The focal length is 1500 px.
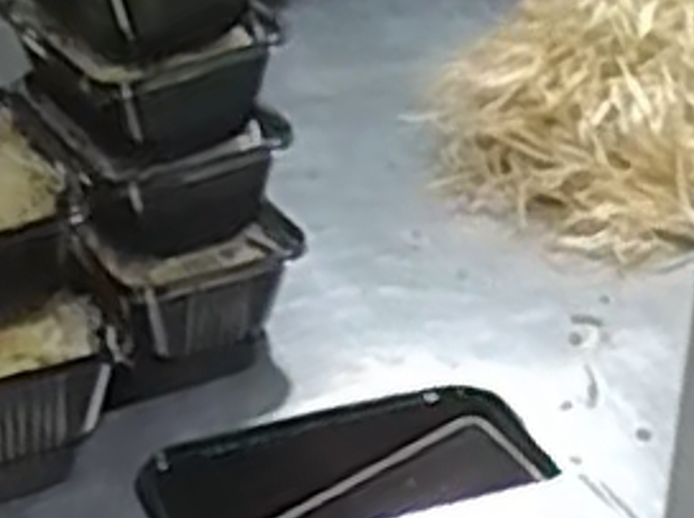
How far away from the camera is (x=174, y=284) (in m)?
0.851

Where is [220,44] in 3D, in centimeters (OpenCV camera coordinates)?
(-6.7, -11.5, 79.8)

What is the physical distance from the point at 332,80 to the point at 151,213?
1.448ft

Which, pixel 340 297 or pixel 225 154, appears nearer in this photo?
pixel 225 154

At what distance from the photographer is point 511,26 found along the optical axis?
1125 millimetres

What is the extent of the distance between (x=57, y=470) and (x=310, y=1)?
2.199ft

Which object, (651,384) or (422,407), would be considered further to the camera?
(651,384)

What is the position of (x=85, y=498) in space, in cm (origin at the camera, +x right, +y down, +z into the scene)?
(-13.6, 12.5, 78.5)

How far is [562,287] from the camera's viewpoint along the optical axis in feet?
3.139

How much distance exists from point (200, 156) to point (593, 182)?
1.011ft

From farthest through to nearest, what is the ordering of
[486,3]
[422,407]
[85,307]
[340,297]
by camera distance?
[486,3] → [340,297] → [85,307] → [422,407]

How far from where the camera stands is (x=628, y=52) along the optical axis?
1.095 meters

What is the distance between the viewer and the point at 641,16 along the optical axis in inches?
44.38

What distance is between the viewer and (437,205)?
1.054m

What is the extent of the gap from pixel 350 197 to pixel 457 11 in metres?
0.322

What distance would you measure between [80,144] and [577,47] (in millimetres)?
390

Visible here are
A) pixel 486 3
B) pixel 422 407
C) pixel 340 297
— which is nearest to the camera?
pixel 422 407

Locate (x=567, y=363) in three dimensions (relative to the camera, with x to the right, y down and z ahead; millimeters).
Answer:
(125, 59, 888)

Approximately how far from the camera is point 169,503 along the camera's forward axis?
70.1 cm

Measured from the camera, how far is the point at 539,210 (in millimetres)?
1028

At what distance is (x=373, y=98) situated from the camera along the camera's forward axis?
124.3cm

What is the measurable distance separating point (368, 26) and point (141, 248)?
1.669 ft

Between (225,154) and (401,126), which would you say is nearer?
(225,154)
